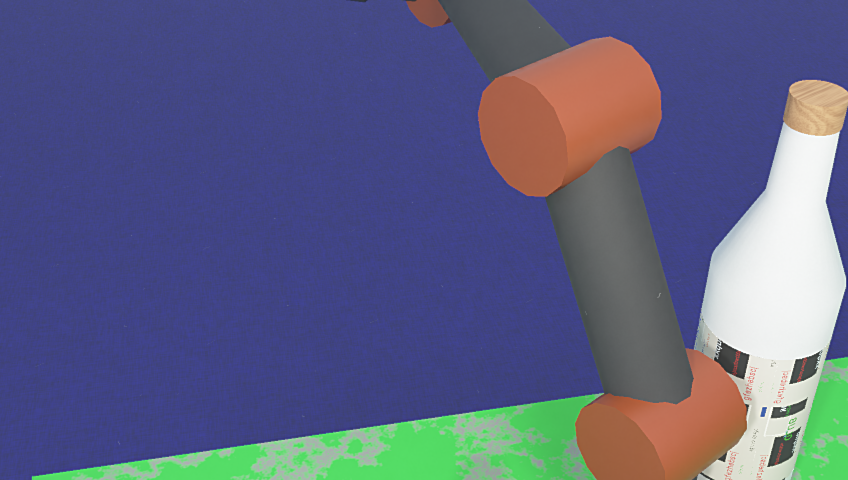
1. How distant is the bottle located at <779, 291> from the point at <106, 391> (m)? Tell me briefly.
Somewhere around 1.44 m.
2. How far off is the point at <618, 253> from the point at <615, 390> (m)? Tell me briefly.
Around 0.08 m, point to point.
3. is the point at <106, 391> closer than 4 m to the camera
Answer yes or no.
Yes
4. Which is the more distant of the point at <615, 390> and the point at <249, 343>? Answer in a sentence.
The point at <249, 343> is the farther one.
